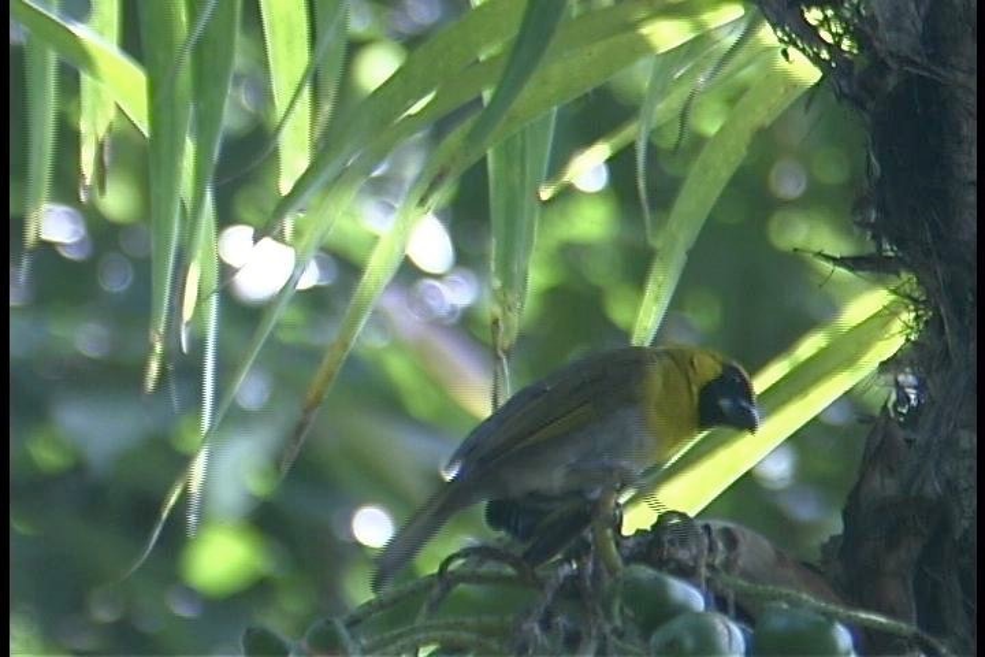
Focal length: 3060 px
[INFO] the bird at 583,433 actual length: 18 cm
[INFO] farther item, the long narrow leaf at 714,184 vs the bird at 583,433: the bird
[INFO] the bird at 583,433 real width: 5 cm
